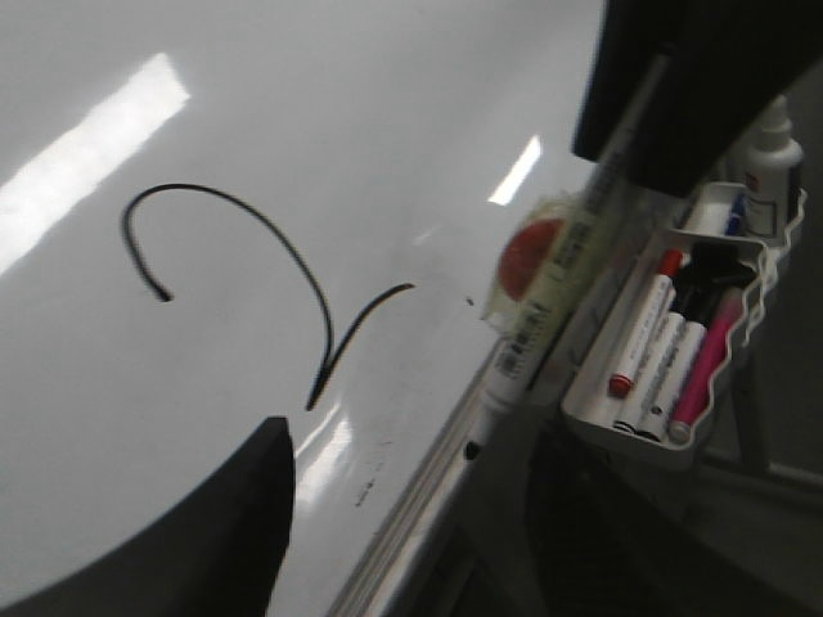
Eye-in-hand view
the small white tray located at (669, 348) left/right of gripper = Right.
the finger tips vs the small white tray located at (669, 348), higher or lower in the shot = Lower.
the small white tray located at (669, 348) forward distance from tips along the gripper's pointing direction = 29.4 cm.
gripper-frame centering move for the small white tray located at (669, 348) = 18.1 cm right, 12.4 cm down.
